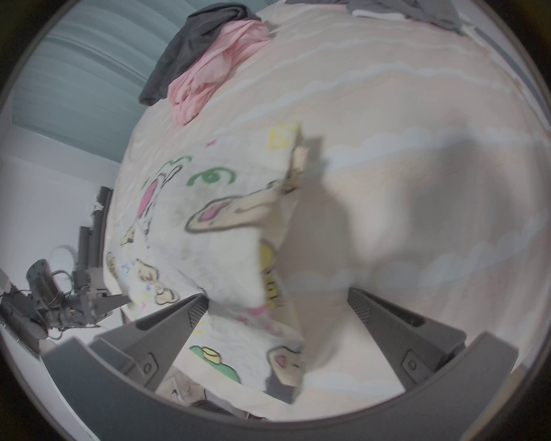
<question>i need the depth for pixel (308, 101)
[cm]</question>
<answer>10.4 centimetres</answer>
<question>Is pixel (345, 231) or pixel (305, 104) the nearer one?</question>
<answer>pixel (345, 231)</answer>
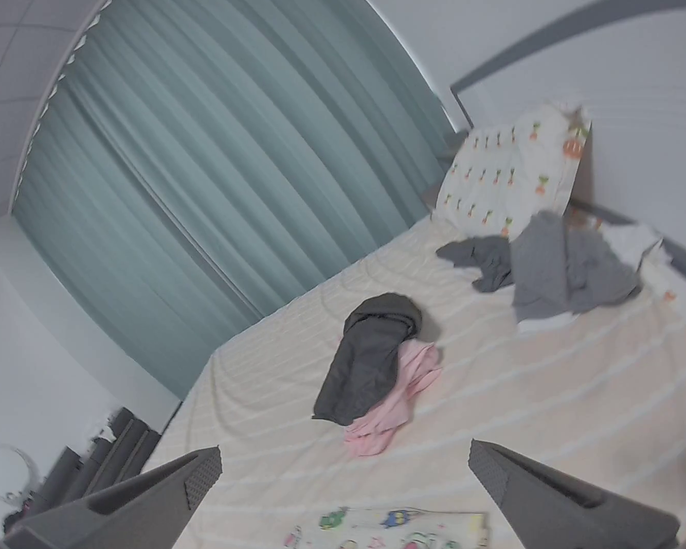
<question>i need the depth for pixel (127, 131)
[cm]</question>
<answer>134.9 centimetres</answer>
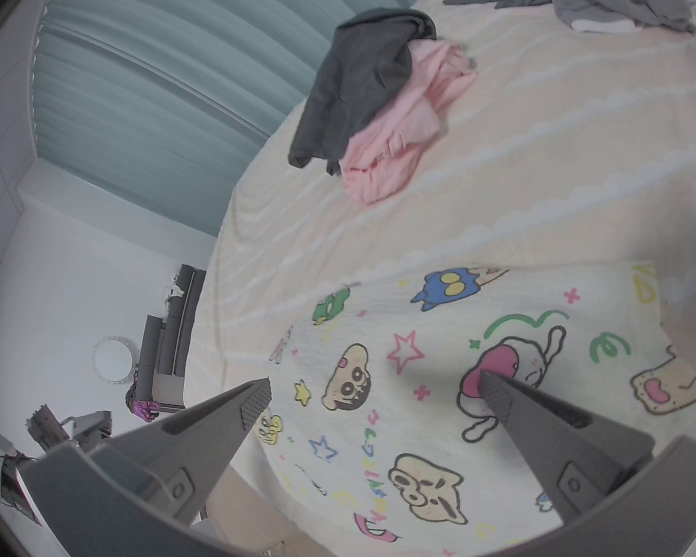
<question>i need the depth for pixel (383, 254)
[cm]</question>
<answer>21.6 centimetres</answer>
